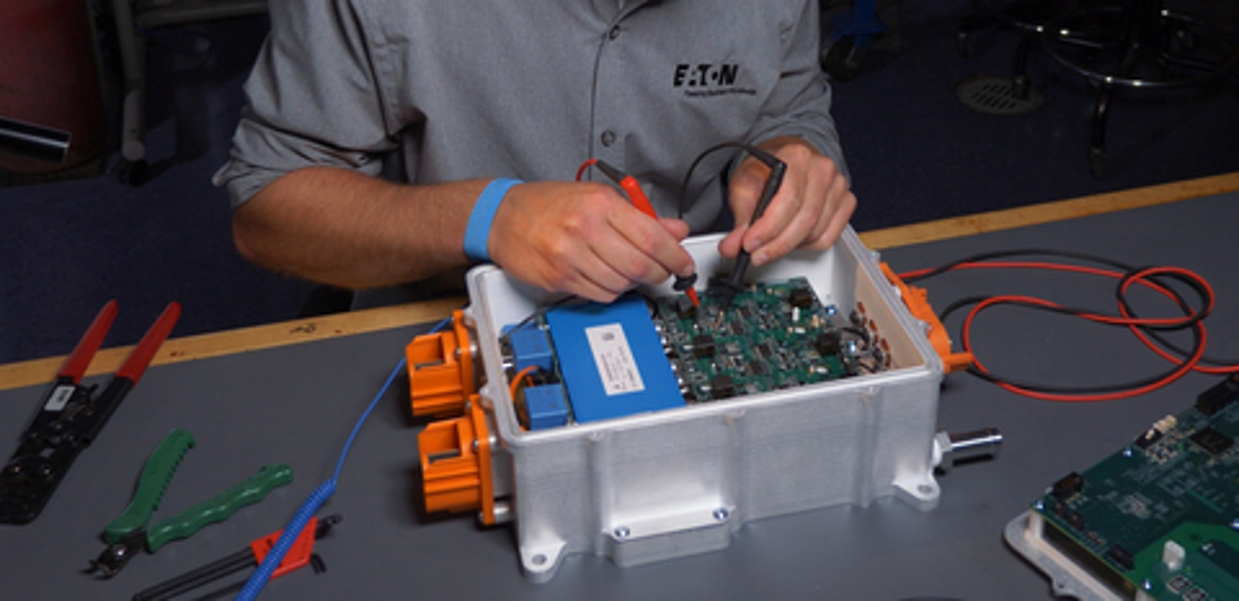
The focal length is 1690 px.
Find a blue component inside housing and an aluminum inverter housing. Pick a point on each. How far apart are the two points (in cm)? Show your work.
Blue component inside housing: pixel (613, 359), depth ≈ 118.3 cm
Aluminum inverter housing: pixel (713, 442), depth ≈ 111.5 cm
Gap across the image ≈ 8.5 cm
Depth gap = 118.3 − 111.5 = 6.8 cm
Distance = √(gap across the image² + depth gap²) = √(8.5² + 6.8²) = 10.9 cm
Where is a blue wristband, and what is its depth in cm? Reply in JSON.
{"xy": [483, 220], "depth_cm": 129.0}
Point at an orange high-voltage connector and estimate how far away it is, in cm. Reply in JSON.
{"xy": [458, 465], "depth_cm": 112.8}
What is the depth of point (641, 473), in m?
1.118
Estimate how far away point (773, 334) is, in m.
1.228
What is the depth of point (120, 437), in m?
1.261
